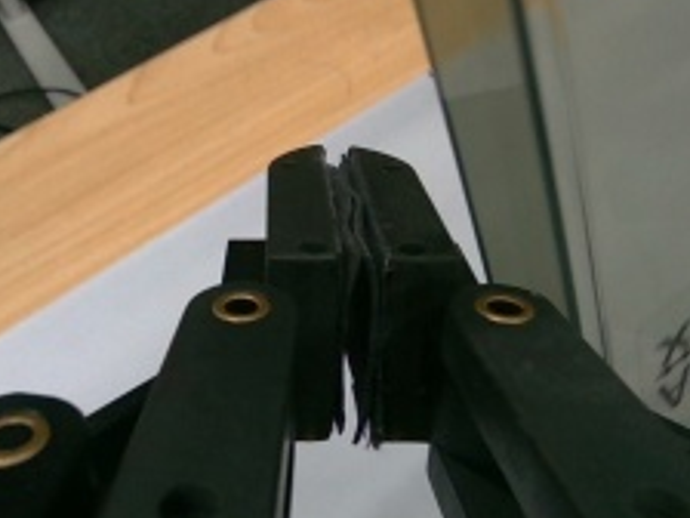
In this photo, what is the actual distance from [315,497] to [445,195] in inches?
3.58

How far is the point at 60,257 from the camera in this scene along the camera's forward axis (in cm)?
21.6

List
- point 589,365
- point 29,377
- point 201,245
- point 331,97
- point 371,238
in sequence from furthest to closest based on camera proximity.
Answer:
point 331,97
point 201,245
point 29,377
point 371,238
point 589,365

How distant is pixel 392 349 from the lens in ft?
0.28

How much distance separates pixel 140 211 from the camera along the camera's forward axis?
22.5 centimetres

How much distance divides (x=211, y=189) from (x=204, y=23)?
1224 millimetres

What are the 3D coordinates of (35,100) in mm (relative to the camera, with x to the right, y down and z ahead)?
(-602, -308, 1240)

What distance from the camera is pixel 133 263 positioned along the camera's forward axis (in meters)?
0.19

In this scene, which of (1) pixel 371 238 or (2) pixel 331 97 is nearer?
(1) pixel 371 238

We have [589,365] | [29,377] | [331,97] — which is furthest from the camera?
[331,97]

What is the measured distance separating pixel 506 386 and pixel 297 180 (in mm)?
52

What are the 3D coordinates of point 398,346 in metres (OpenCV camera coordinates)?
(0.007, 0.011, 0.086)

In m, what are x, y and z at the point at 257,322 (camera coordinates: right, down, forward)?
(-0.010, 0.007, 0.074)

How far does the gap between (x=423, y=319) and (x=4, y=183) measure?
205mm

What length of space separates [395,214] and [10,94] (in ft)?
4.50

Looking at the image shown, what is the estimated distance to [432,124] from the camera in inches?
8.27

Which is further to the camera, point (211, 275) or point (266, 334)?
point (211, 275)

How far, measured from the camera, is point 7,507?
51 millimetres

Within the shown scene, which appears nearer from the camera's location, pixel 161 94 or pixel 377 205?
pixel 377 205

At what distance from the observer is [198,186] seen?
0.755 feet

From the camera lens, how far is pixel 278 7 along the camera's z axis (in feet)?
0.93

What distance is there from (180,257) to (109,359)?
3.5cm

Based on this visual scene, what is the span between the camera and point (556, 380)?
6.7 centimetres
